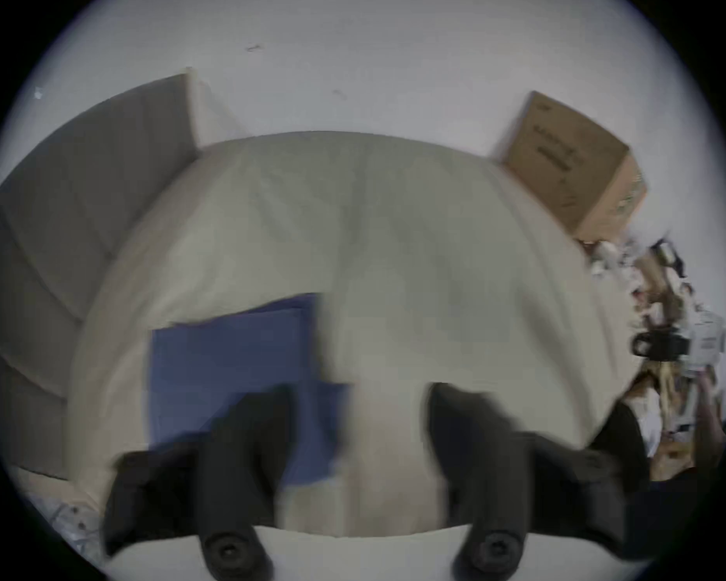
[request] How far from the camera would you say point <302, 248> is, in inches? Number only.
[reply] 13.8
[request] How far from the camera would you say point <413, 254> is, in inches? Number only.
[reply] 15.1
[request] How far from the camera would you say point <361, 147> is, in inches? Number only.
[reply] 26.2
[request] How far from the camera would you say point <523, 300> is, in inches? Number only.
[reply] 14.6
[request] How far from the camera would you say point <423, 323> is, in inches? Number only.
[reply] 12.0
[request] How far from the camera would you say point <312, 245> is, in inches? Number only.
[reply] 14.1
